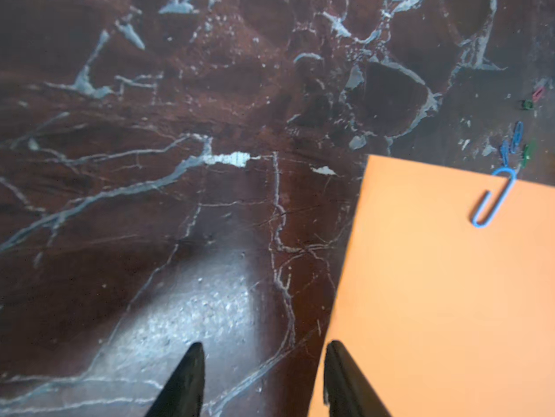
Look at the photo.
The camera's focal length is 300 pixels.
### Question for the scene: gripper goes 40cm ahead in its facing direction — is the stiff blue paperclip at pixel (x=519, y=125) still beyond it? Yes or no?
No.

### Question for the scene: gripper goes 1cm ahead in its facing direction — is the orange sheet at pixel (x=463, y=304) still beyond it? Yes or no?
Yes.

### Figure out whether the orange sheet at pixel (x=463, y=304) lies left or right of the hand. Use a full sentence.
To grasp the orange sheet at pixel (x=463, y=304), the jaws have to slide right.

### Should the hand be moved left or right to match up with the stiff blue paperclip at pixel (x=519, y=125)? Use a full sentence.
For alignment with the stiff blue paperclip at pixel (x=519, y=125), the direction of travel is right.

